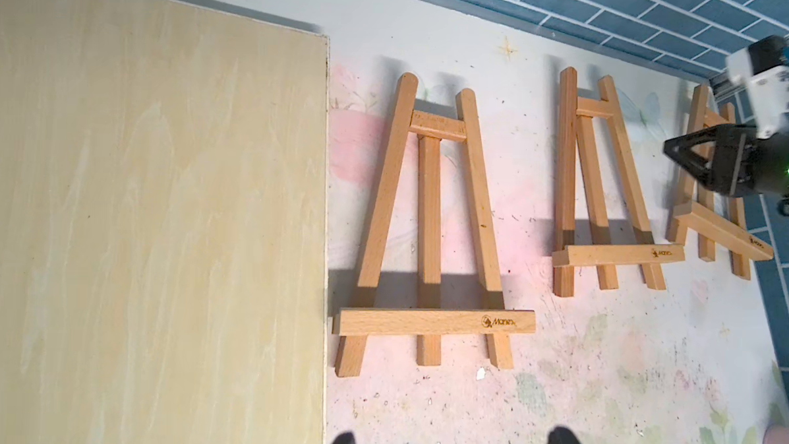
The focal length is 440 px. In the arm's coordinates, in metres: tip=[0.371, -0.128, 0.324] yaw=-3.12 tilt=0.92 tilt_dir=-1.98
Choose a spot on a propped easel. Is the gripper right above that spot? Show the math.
Propped easel: at (430, 322)
Where the gripper would land: (263, 376)
Gap right in the image ≈ 0.128 m
Gap up in the image ≈ 0.038 m
Image right, in the arm's axes = (cos(yaw), sin(yaw)) = (cos(-3.12), sin(-3.12)) = (-1.000, -0.022)
Image up, in the arm's axes = (-sin(yaw), cos(yaw)) = (0.022, -1.000)
Move = gap right · image right + gap up · image up = 0.128 · (-1.000, -0.022) + 0.038 · (0.022, -1.000) = (-0.127, -0.041) m
New position = tip + move = (0.371, -0.128) + (-0.127, -0.041) = (0.244, -0.169) m
Distance to move = √((-0.127)² + (-0.041)²) = 0.133 m
Lined up (within 0.02 m)? 0.133 ≥ 0.02, so no
